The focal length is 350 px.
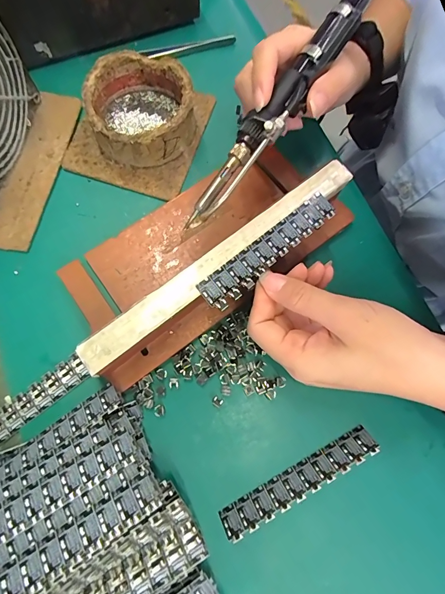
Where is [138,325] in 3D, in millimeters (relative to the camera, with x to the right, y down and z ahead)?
(-52, 17, 217)

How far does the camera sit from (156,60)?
10.55 inches

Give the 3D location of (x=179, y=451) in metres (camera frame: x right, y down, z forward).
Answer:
(-0.028, 0.101, 0.237)

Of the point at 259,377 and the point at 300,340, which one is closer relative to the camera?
the point at 300,340

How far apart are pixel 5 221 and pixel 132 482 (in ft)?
0.695

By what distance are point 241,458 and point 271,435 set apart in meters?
0.025

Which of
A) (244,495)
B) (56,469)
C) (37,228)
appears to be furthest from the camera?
(37,228)

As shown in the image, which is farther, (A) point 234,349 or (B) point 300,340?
(A) point 234,349

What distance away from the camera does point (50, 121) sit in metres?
0.287

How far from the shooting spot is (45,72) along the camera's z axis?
0.309 m

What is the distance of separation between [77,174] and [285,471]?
27.1 centimetres

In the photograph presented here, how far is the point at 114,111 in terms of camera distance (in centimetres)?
29.2

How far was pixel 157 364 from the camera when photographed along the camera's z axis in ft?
0.798

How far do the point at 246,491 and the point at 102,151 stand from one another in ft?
0.909

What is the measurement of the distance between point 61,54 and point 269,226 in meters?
0.253

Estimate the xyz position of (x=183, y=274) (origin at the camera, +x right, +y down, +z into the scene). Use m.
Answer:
(-0.025, -0.015, 0.227)

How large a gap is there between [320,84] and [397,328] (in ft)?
0.519

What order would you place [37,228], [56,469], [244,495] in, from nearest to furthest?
[56,469]
[244,495]
[37,228]

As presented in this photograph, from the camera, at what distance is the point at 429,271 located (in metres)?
0.306

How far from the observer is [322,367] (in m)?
0.202

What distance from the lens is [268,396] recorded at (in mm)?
244

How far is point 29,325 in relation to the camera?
9.90 inches

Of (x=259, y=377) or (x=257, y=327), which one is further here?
(x=259, y=377)
